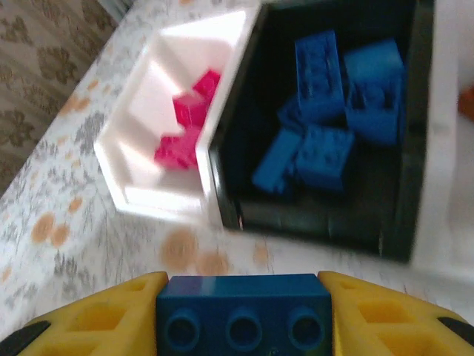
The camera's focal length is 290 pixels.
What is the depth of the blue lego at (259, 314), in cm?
7.6
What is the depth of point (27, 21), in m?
0.483
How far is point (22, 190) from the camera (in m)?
0.419
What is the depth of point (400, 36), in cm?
21.2
